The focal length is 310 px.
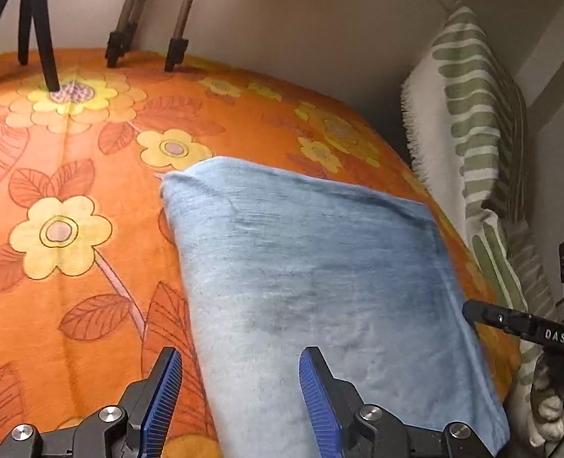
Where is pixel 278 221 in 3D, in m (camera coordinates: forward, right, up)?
(0.174, -0.002, 0.004)

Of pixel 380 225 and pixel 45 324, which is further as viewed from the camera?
pixel 380 225

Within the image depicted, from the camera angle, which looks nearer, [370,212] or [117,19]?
[370,212]

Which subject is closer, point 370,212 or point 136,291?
point 136,291

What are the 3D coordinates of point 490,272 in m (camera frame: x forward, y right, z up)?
(0.521, 0.423, -0.069)

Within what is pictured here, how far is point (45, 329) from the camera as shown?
11.5 cm

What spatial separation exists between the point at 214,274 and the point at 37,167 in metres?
0.168

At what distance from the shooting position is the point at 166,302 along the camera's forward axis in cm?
16.1

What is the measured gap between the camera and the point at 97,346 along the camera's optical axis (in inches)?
4.93

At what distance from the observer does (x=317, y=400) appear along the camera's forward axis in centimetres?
8.6

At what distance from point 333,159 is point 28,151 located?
0.346 meters

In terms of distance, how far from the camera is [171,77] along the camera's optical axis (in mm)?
369

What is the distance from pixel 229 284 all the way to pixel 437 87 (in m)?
0.648

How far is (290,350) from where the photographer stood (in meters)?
0.132

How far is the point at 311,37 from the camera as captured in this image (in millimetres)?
518

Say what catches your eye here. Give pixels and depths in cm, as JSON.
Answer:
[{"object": "folded pants", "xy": [327, 303], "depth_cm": 15.9}]

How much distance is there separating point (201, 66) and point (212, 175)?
36.6 centimetres

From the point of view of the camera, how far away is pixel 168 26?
1.305 ft
